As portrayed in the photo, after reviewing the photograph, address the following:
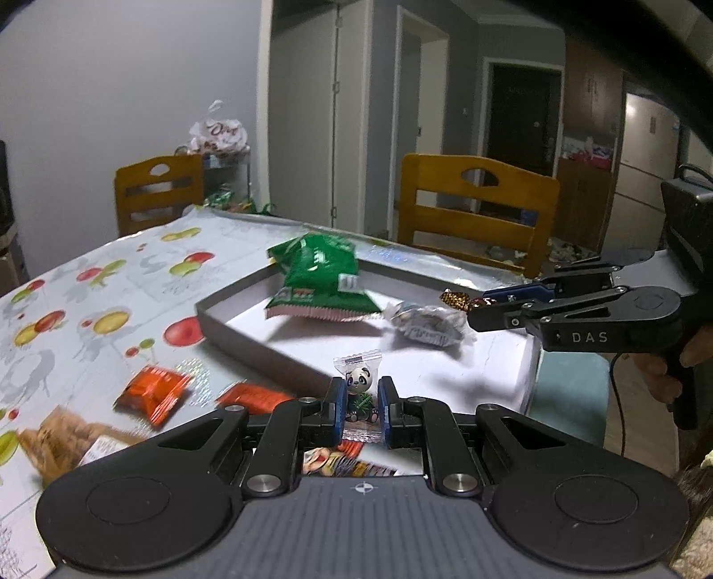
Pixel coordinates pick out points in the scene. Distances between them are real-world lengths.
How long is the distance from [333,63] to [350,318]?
2506 mm

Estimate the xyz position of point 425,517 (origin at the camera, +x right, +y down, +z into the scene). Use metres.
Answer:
(0.011, 0.037, 0.050)

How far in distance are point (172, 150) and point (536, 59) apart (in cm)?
374.3

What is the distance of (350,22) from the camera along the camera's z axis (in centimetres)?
179.9

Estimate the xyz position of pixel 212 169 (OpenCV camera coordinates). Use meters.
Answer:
(-0.710, -0.628, 1.347)

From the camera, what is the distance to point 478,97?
10.652 feet

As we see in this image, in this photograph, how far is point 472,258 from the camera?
866 millimetres

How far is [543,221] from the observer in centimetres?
74.9

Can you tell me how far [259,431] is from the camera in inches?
3.57

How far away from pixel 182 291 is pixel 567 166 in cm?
361.3

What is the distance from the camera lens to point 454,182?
823 millimetres

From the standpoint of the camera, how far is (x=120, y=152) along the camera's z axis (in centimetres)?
102.5

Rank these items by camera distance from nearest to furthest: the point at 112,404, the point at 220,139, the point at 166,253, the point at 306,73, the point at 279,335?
the point at 112,404
the point at 279,335
the point at 166,253
the point at 220,139
the point at 306,73

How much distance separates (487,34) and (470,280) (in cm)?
415.1

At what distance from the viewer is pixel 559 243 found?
295.7 centimetres

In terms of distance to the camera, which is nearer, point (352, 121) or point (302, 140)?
point (352, 121)

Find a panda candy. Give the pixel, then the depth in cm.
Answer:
(360,387), 14.6 cm

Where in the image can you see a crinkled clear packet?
(424, 322)

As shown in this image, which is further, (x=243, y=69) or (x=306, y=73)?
(x=306, y=73)
